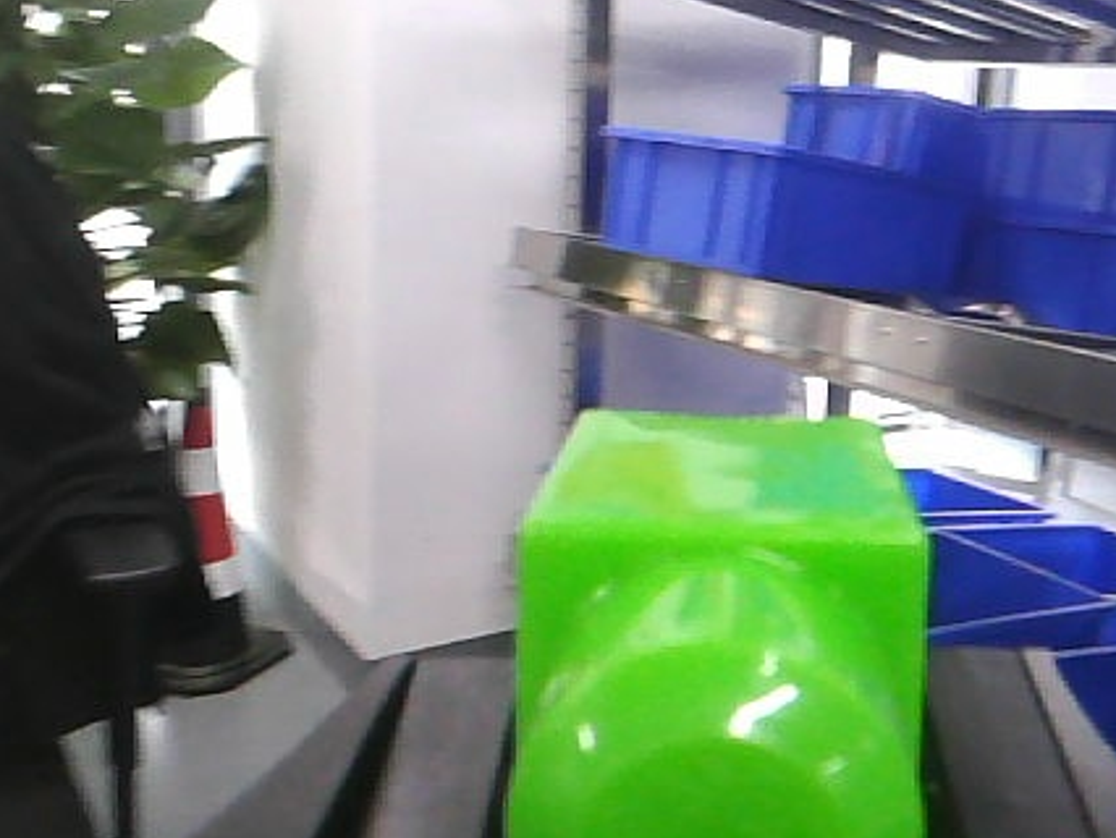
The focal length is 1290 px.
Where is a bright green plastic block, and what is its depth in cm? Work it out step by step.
Position in the image: (724, 535)
Edges: (515, 732), (924, 737)
Span in the image = sqrt((924 - 515)**2 + (737 - 732)**2) = 409 px
Physical span ~ 2.7 cm
Depth = focal length * physical span / span in the image = 1290 * 2.7 / 409 = 8.5 cm
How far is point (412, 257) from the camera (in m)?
2.257
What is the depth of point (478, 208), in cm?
230.7
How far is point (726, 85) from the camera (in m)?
2.373
